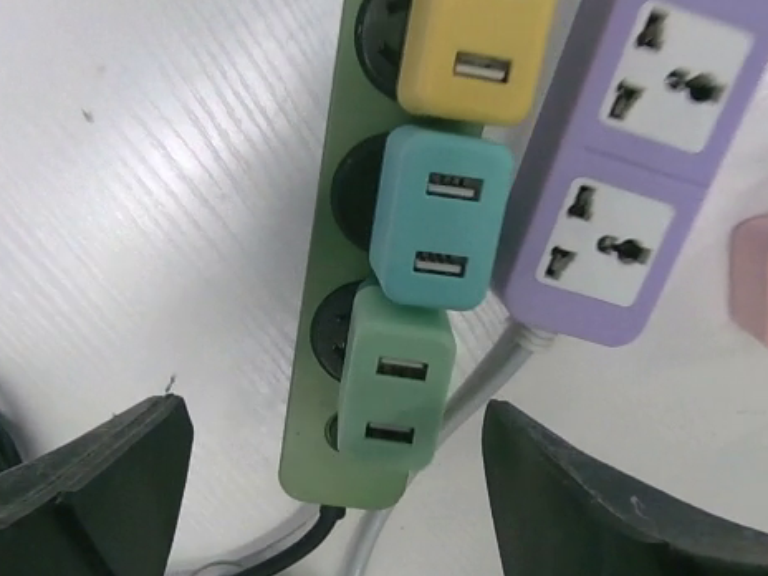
### If they were exactly equal in size, which would fill more of the frame: the green power strip or the yellow plug located at (477, 25)?
the yellow plug

### Supposing the image were spun a quarter turn twice, would the green power strip lie to the right or left of the yellow plug located at (477, 25)?
right

### If something is placed just left of the yellow plug located at (477, 25) in the picture, is it on the side of the yellow plug located at (477, 25) that faces the green power strip?
yes

